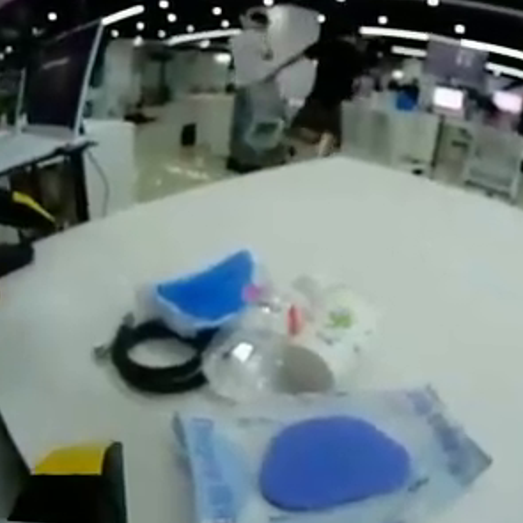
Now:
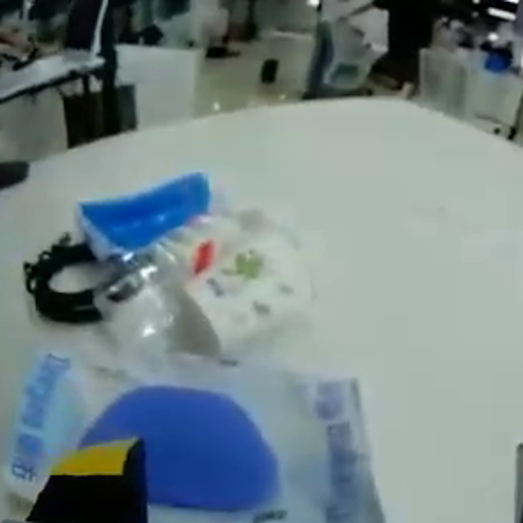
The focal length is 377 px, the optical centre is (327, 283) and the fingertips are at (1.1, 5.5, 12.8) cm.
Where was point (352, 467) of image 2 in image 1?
[456, 437]
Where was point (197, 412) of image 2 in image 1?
[338, 433]
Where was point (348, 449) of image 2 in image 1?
[448, 427]
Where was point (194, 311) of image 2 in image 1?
[311, 360]
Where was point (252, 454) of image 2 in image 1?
[388, 450]
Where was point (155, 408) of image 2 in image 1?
[304, 439]
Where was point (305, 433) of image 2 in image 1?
[415, 427]
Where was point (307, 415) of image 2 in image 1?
[411, 415]
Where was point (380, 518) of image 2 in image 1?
[486, 458]
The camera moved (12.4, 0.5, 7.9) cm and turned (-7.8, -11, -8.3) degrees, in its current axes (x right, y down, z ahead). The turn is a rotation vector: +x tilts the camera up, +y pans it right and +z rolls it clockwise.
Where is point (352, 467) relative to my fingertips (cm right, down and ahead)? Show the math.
Match in image 1: (456, 437)
Lens distortion: too large to triangulate
Depth by eye ≈ 18.4 cm
Right of the camera ≈ 1.4 cm
Down from the camera ≈ 9.8 cm
Offset = (right, down, depth) - fingertips = (1.4, 9.8, 18.4) - (1.1, 5.5, 12.8) = (0.3, 4.3, 5.6) cm
If I closed now, would that point be between the fingertips? no
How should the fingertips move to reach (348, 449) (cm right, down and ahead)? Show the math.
Match in image 1: (448, 427)
Lens distortion: too large to triangulate
Depth by eye ≈ 19.3 cm
Right of the camera ≈ 1.2 cm
Down from the camera ≈ 9.1 cm
Offset = (right, down, depth) - fingertips = (1.2, 9.1, 19.3) - (1.1, 5.5, 12.8) = (0.1, 3.6, 6.5) cm
If I closed now, would that point be between the fingertips? no
